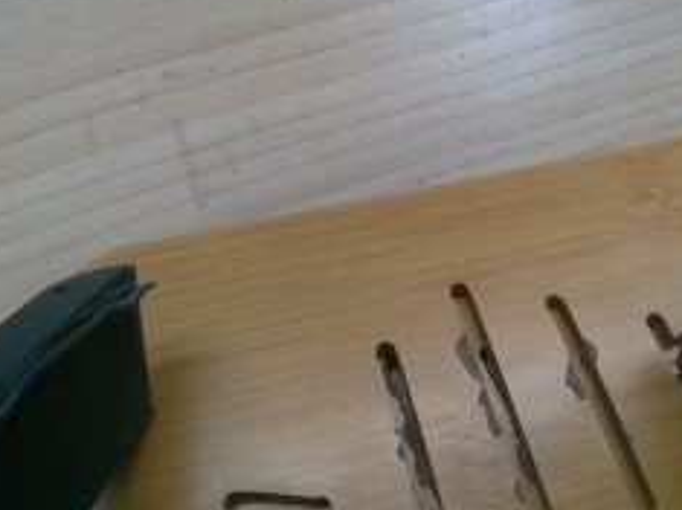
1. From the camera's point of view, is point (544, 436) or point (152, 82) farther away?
Point (152, 82)
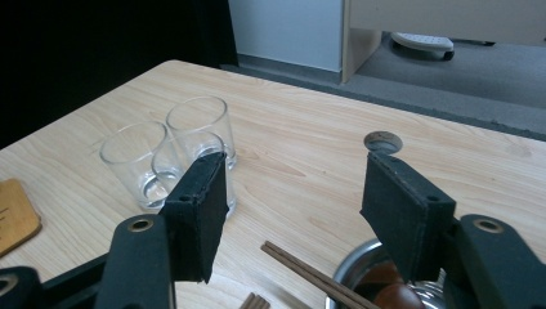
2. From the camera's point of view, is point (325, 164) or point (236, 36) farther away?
Point (236, 36)
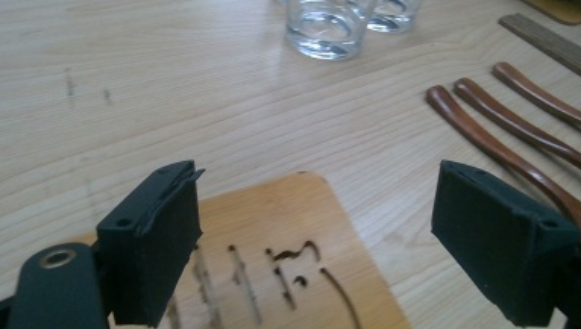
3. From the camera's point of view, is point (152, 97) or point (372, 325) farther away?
Point (152, 97)
